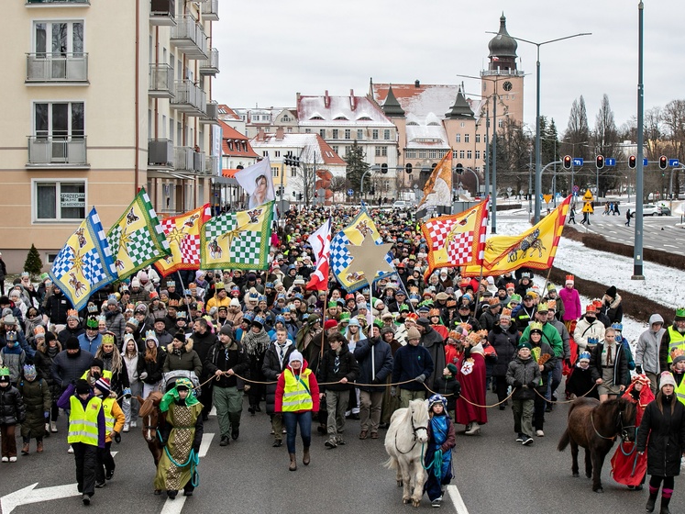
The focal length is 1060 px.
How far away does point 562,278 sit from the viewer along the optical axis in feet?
121

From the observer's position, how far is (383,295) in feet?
71.6

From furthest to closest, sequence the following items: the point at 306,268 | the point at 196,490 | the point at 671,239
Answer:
the point at 671,239
the point at 306,268
the point at 196,490

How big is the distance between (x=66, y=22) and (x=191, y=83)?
10128 millimetres

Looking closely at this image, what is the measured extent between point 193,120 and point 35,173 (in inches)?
619

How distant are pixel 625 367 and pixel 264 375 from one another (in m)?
4.96

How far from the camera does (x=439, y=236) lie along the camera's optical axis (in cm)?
2099

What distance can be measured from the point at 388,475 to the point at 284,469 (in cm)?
126

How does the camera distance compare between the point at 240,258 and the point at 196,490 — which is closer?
the point at 196,490

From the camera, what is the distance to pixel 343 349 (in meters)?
14.3

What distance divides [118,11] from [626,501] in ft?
100

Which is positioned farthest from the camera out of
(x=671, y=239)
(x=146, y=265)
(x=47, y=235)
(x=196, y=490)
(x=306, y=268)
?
(x=671, y=239)

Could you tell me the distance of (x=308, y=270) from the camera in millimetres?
27175

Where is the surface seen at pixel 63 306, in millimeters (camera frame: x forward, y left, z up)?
(20550, 5387, -948)

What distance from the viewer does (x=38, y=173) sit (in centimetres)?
3747

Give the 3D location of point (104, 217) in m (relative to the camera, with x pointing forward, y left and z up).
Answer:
(37.56, 8.39, 1.41)

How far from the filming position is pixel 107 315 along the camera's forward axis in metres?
18.1

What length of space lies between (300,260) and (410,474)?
53.6 ft

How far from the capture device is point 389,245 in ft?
50.6

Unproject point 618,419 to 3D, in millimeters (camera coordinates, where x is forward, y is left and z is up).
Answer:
(11615, -3020, -1781)

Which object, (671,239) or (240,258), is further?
(671,239)

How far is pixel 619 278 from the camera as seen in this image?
1434 inches
